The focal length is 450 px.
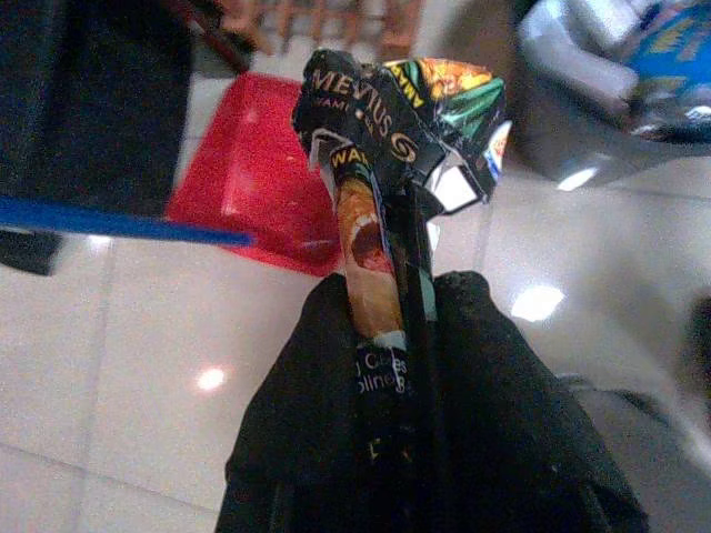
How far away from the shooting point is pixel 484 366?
66 millimetres

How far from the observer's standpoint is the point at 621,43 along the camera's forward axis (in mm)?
377

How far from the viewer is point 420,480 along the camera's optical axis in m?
0.065

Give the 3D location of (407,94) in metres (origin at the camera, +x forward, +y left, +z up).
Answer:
(0.114, -0.012, 0.043)

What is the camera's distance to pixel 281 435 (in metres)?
0.060

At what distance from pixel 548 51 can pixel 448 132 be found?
33.8 cm

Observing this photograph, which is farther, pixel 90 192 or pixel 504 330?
pixel 90 192

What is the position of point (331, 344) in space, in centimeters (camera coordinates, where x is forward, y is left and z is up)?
(7.0, 0.4, -1.2)

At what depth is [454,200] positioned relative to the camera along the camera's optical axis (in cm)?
13.3

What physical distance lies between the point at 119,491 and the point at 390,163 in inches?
32.43

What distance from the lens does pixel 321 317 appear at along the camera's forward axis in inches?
2.98

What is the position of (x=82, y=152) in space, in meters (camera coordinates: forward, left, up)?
(0.563, 0.346, 0.140)

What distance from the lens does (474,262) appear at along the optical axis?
601mm

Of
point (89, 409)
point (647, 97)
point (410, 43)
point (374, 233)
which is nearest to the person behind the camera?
point (374, 233)

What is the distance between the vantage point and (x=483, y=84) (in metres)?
0.124

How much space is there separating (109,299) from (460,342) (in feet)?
2.572

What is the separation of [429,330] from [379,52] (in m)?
0.605

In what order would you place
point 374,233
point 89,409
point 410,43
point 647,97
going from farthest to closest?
1. point 89,409
2. point 410,43
3. point 647,97
4. point 374,233

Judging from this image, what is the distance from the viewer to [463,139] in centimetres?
12.2

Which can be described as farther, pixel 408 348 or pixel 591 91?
pixel 591 91

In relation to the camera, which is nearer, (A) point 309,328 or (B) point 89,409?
(A) point 309,328

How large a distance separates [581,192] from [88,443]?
2.768ft
